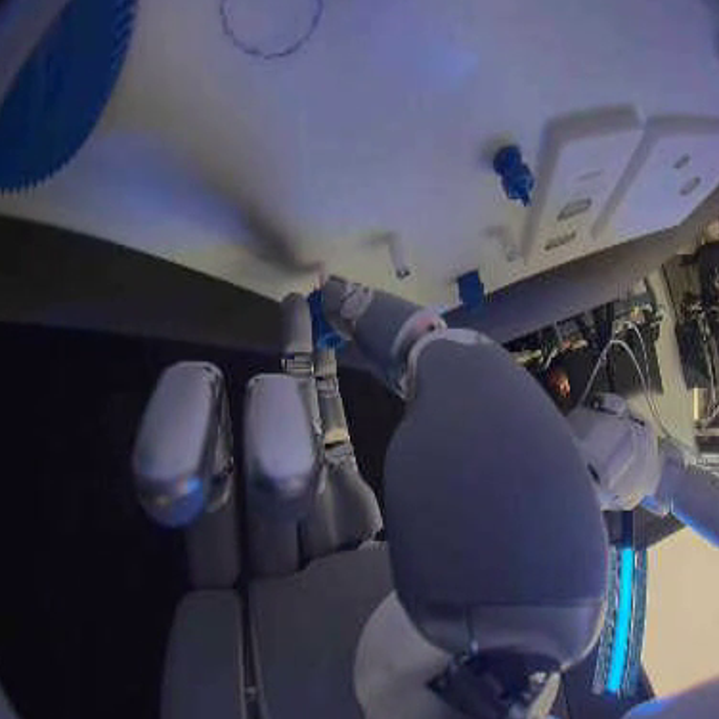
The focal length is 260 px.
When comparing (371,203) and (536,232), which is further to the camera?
(536,232)

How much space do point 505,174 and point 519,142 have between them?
0.046 feet

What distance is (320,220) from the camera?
10.9 cm

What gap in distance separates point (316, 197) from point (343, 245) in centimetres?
3.4

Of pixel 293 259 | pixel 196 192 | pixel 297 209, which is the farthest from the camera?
pixel 293 259

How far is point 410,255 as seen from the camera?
151 mm

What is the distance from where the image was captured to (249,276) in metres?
0.126

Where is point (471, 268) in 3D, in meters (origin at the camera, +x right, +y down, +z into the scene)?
(0.085, -0.058, 0.183)

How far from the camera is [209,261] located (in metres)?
0.105

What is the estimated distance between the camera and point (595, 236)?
0.149 m

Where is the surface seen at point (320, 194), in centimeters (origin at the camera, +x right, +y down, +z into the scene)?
(-1.6, -5.3, 9.5)

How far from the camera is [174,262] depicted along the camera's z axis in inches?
3.85

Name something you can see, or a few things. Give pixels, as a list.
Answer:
- blue toothed wheel (62,73)

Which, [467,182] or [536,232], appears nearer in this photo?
[467,182]

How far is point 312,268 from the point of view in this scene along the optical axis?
138mm

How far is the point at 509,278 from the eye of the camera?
215 millimetres

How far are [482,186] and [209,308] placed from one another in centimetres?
16.0

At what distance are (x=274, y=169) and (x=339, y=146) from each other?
0.075ft
